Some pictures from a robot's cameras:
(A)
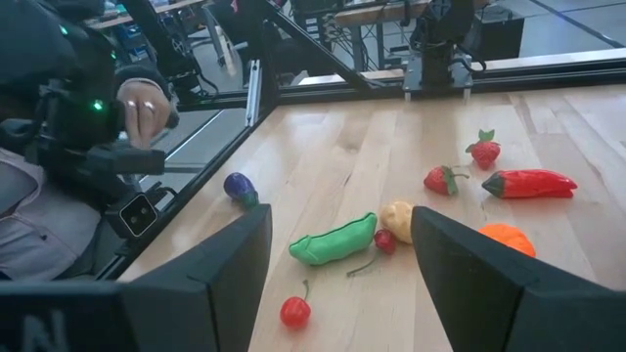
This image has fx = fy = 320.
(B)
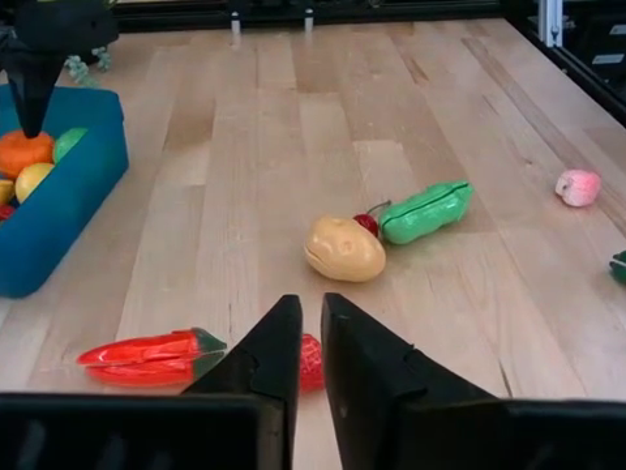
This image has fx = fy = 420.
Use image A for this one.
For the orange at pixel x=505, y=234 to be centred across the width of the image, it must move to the left.
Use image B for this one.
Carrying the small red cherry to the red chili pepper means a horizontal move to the left in the frame.
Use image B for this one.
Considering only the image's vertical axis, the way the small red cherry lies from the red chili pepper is up.
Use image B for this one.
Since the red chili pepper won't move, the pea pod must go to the left in the image to meet it.
